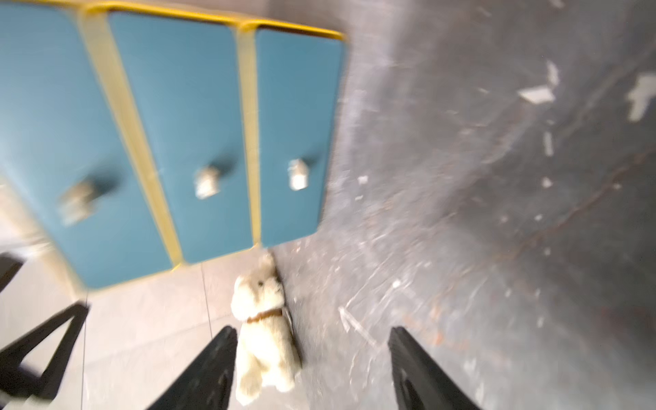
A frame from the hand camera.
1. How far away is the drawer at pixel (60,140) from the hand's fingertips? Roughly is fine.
About 7 in.
